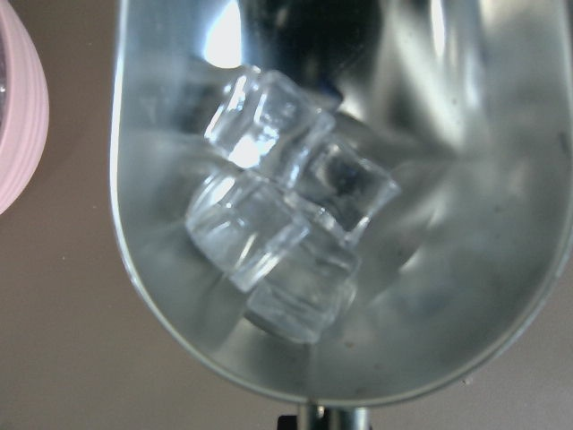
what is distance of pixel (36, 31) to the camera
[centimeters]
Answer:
That's 29.9 centimeters.
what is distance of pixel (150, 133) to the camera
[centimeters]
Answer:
That's 20.6 centimeters.
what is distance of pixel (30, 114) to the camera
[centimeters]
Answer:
That's 23.2 centimeters.
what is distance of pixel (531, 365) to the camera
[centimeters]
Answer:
That's 29.7 centimeters.
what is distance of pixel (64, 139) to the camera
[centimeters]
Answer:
That's 29.8 centimeters.
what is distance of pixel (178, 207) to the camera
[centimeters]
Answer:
That's 21.3 centimeters.
